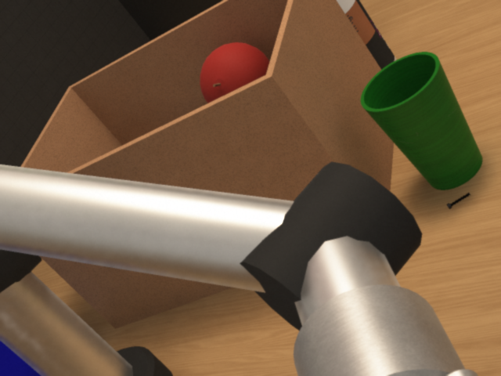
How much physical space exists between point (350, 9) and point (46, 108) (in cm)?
49.2

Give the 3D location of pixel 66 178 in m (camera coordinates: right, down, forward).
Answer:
(-0.110, -0.006, 0.497)

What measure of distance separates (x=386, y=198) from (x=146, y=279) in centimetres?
37.7

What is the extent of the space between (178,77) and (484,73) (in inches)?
11.76

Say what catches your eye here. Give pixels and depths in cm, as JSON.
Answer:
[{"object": "cup", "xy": [423, 119], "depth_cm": 62.2}]

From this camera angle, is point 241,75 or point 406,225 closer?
point 406,225

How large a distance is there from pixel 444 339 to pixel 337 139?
0.31 m

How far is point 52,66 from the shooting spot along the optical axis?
3.763 feet

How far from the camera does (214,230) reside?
1.483 ft

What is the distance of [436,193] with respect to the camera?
0.68 meters

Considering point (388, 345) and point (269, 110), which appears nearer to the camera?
point (388, 345)

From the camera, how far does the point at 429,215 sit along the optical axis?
2.170 ft

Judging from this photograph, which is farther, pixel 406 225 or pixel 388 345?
pixel 406 225

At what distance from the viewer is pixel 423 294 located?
60.1cm

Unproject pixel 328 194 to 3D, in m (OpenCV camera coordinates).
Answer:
(0.041, 0.003, 0.439)

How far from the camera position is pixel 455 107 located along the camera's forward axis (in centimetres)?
63.6

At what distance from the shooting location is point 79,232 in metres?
0.48

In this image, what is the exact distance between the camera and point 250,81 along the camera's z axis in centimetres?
75.5
